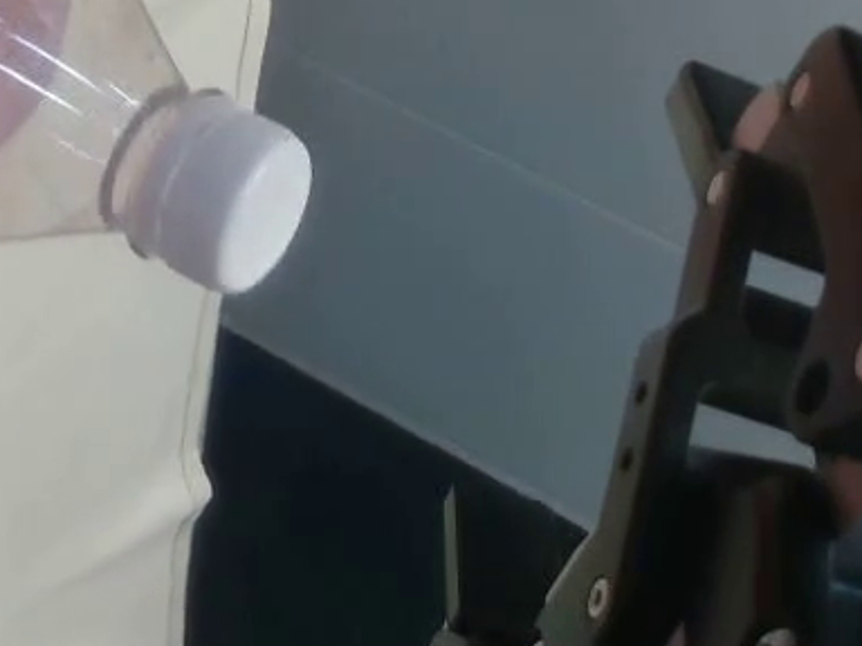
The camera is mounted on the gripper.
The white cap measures 3cm across.
